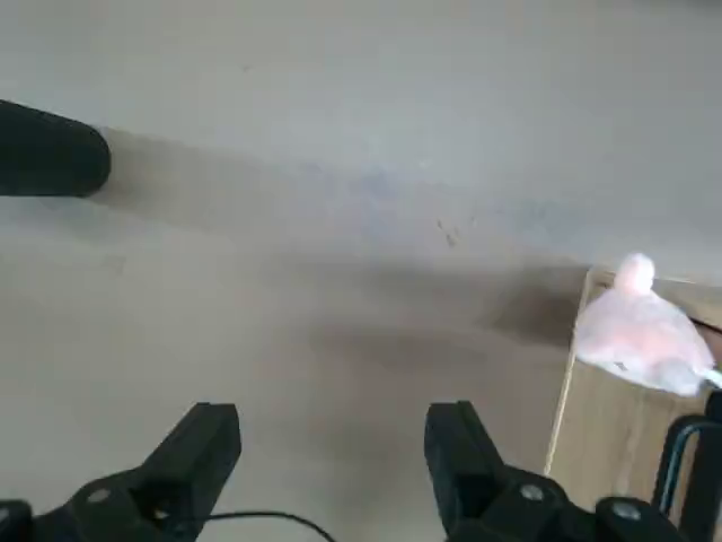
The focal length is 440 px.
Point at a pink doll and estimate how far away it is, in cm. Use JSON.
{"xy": [630, 333], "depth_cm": 32.7}
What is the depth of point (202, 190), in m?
0.545
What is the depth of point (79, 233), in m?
0.561
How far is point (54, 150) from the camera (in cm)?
43.4
